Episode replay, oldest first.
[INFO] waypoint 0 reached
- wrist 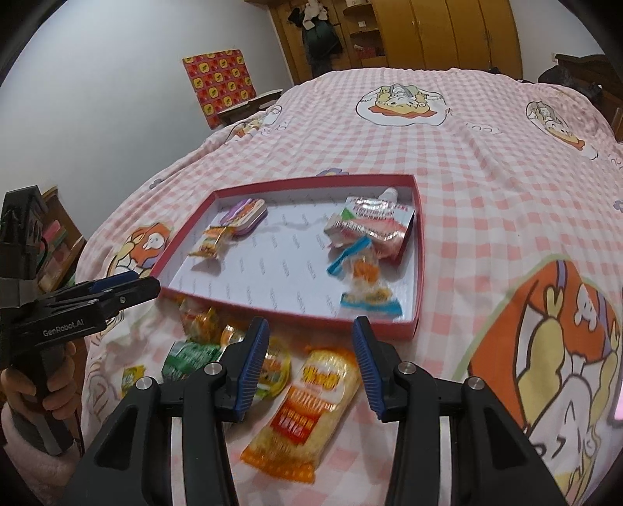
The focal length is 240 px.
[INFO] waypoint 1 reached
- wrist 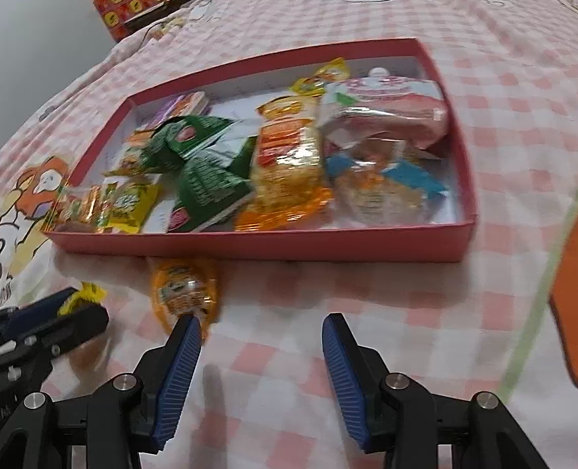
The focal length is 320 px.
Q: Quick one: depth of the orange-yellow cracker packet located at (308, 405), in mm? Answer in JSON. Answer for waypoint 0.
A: {"answer_mm": 129}
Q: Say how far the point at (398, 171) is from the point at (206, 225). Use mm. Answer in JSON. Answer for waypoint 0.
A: {"answer_mm": 287}
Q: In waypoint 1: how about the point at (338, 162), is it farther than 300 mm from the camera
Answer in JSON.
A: {"answer": false}
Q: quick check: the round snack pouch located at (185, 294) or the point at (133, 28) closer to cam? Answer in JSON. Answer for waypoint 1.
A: {"answer": "round snack pouch located at (185, 294)"}
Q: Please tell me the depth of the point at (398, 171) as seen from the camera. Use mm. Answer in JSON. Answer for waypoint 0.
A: {"answer_mm": 308}
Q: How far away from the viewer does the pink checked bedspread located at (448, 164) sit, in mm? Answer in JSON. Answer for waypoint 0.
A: {"answer_mm": 299}
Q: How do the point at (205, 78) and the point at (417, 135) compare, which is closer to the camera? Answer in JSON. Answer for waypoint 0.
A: {"answer": "point at (417, 135)"}
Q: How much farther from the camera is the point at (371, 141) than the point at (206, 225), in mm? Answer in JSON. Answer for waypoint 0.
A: {"answer_mm": 87}
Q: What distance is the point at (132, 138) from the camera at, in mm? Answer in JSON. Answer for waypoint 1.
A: {"answer_mm": 231}
